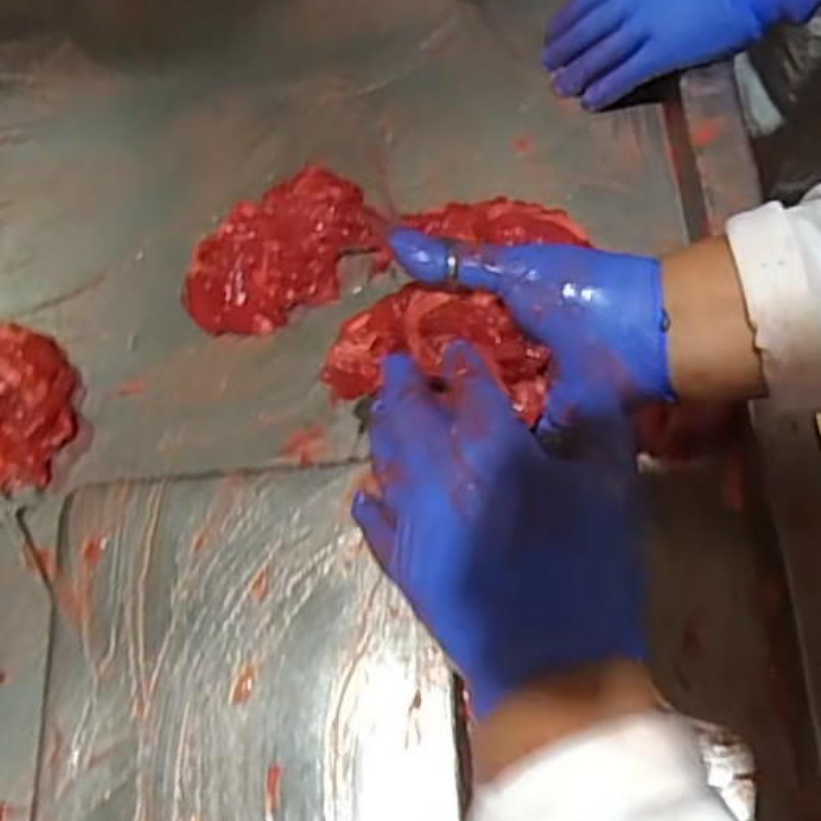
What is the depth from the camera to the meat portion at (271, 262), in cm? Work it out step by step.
Opposite edges: (184, 307), (371, 205)
True size parallel to the image plane ≈ 14.1 cm
Apparent size = √((371 - 184)² + (307 - 205)²) = 213 px
Focal length ≈ 890 px
Depth = focal length × true size / apparent size = 890 × 14.1 / 213 = 58.9 cm
